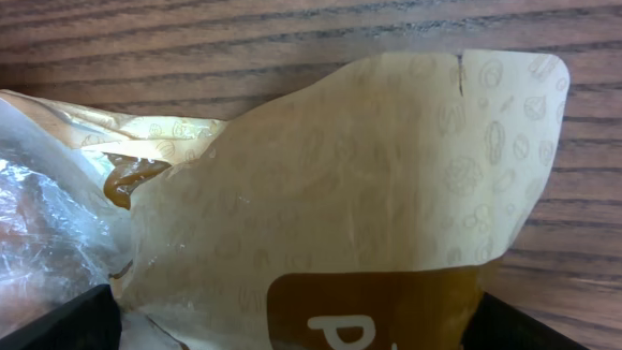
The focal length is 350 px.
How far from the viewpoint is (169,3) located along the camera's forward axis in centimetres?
10.5

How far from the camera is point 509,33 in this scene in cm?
9.6

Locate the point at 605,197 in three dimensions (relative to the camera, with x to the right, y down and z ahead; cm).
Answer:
(8.2, 0.6, 9.9)

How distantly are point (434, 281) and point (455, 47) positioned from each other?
0.064 metres

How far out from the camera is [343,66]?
4.01 inches

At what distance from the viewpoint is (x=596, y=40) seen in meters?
0.094

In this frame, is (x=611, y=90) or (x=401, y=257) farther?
(x=611, y=90)

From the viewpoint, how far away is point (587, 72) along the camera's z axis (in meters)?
0.096

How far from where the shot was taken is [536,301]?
0.105 metres

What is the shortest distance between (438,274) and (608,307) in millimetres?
68

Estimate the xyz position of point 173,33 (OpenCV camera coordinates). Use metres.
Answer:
(-0.043, -0.044, 0.106)

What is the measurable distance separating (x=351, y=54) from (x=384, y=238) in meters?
0.055

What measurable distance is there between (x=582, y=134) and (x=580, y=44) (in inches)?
0.95

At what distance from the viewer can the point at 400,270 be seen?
7.5cm

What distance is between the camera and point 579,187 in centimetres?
10.0

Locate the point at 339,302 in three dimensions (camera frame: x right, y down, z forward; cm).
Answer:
(0.6, 2.8, 7.7)

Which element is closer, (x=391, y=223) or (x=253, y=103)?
(x=391, y=223)

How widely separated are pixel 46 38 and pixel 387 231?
12.3 centimetres

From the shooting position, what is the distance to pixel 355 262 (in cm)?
7.7

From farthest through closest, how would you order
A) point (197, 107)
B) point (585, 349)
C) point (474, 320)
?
point (197, 107) → point (474, 320) → point (585, 349)

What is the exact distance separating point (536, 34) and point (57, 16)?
0.145 metres

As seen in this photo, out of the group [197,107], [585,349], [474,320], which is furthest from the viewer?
[197,107]

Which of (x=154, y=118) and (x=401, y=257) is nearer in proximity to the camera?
(x=401, y=257)
